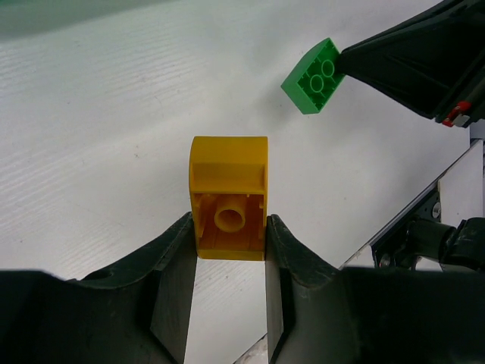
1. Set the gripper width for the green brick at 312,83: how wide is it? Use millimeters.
I'd put it at 35 millimeters.
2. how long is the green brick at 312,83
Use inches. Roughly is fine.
Around 2 inches, longest side.
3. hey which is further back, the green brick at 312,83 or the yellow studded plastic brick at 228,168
The green brick is the farther one.
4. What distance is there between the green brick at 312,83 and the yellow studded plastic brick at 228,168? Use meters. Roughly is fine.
My estimate is 0.14 meters.
